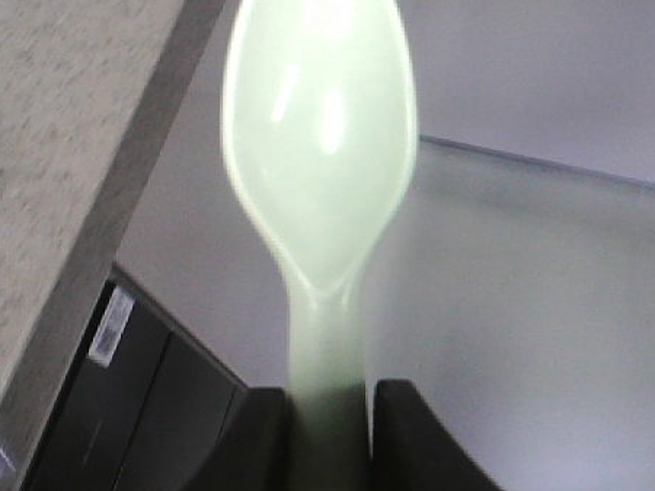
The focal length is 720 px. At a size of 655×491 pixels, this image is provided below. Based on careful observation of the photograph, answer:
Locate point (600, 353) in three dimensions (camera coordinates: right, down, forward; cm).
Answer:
(40.4, 16.0, 107.4)

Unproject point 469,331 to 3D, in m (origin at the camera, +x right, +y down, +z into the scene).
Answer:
(0.217, 0.132, 1.107)

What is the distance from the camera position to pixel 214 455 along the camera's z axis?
0.093 meters

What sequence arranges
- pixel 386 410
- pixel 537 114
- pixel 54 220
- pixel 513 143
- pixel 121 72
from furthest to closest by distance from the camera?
pixel 513 143
pixel 537 114
pixel 121 72
pixel 54 220
pixel 386 410

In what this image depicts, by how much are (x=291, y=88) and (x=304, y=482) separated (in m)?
0.060

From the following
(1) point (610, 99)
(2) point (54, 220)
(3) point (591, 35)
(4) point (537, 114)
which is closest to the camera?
(2) point (54, 220)

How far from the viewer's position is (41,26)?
0.340 metres

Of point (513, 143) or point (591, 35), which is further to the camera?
point (513, 143)

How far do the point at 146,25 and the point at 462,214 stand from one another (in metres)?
0.898

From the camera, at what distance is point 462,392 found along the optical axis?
1.073 metres

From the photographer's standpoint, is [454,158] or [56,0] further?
[454,158]

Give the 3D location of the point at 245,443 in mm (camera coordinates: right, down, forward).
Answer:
(-11, 26, 95)

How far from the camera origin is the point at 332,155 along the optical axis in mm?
114

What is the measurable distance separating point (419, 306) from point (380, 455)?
1.037 metres

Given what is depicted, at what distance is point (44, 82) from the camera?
0.328 metres

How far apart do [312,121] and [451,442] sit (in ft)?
0.173

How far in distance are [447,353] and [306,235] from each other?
101.6 cm

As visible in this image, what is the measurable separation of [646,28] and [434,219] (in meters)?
0.476

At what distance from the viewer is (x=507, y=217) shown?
45.98 inches

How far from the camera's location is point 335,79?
11.4cm

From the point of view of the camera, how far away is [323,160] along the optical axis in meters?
0.114

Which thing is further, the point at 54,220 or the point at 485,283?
the point at 485,283

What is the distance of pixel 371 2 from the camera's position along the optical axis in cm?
11.1
